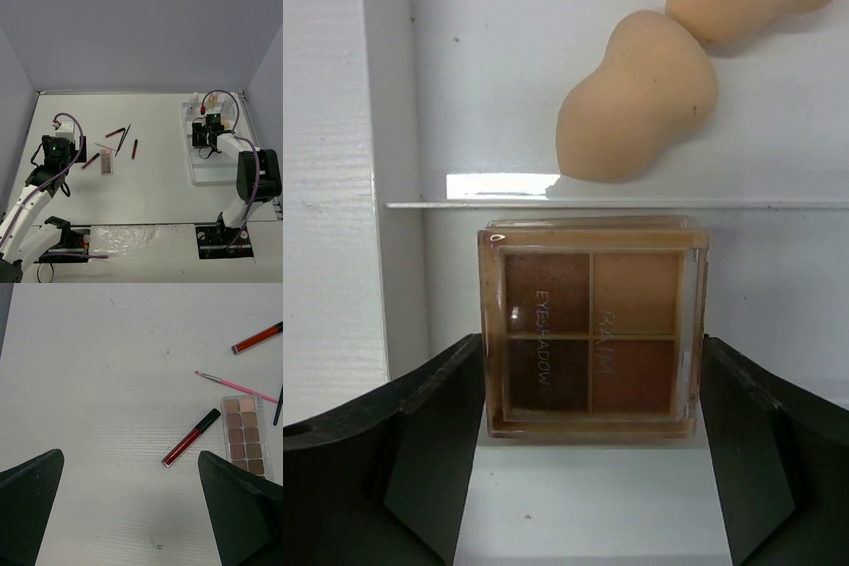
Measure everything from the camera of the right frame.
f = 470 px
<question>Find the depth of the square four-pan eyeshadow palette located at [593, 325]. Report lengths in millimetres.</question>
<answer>Somewhere near 140 millimetres.</answer>
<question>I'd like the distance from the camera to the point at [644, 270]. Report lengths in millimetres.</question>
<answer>Looks like 136 millimetres.</answer>
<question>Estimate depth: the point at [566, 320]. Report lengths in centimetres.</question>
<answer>It's 14.0 centimetres away.</answer>
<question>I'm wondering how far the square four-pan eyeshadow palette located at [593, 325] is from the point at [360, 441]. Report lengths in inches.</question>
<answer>About 3.1 inches.</answer>
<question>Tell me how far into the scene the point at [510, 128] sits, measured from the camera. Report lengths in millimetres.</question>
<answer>About 168 millimetres from the camera.</answer>
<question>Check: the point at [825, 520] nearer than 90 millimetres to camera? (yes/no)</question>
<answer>Yes</answer>
